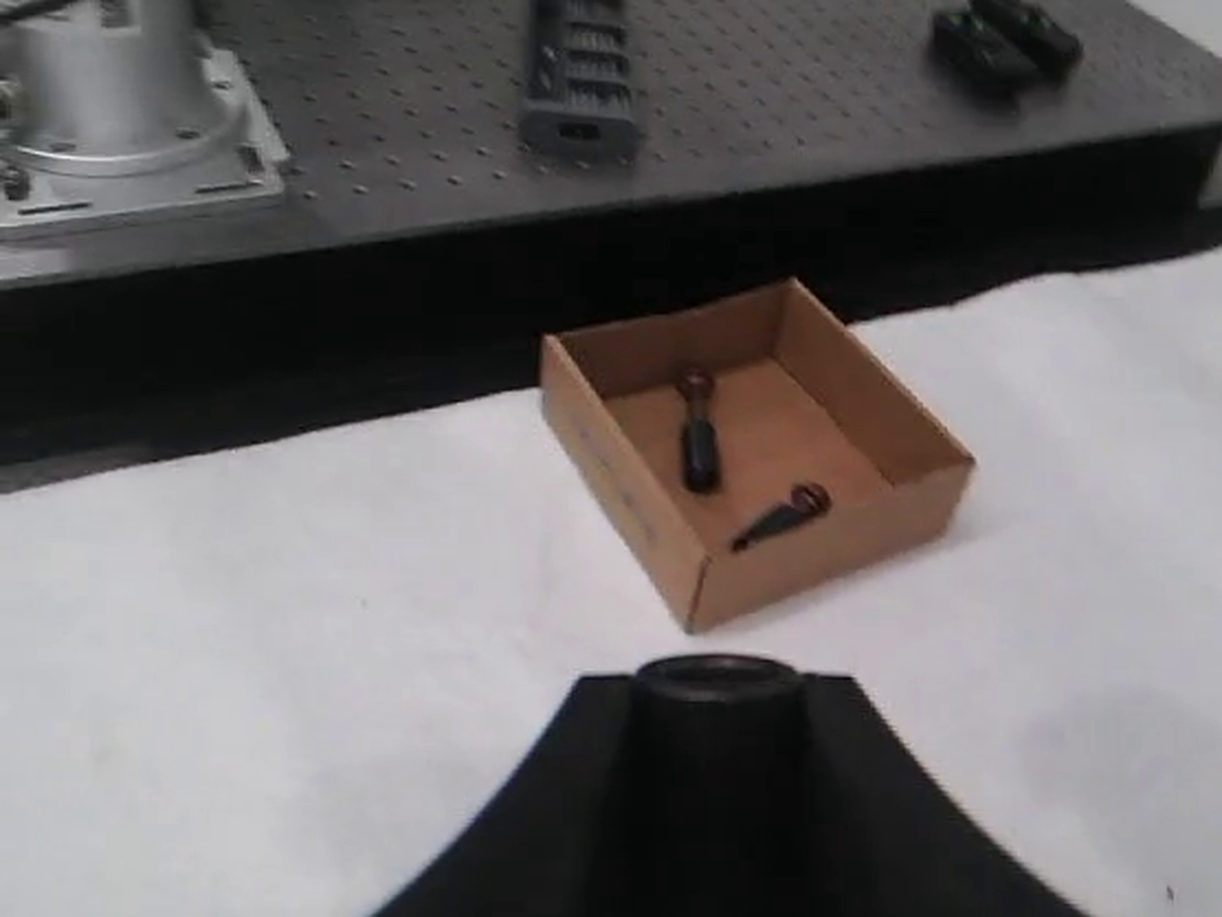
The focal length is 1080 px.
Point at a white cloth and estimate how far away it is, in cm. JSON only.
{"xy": [286, 656], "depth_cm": 42.2}
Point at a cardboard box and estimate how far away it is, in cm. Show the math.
Location: (807, 407)
Edges: (596, 495), (895, 378)
Apparent size = sqrt((895 - 596)**2 + (495 - 378)**2) = 321 px
Physical size ~ 15.7 cm
Depth = focal length * physical size / apparent size = 1080 * 15.7 / 321 = 52.8 cm
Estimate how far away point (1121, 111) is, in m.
0.775
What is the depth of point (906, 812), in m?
0.086
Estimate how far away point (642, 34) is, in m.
0.735
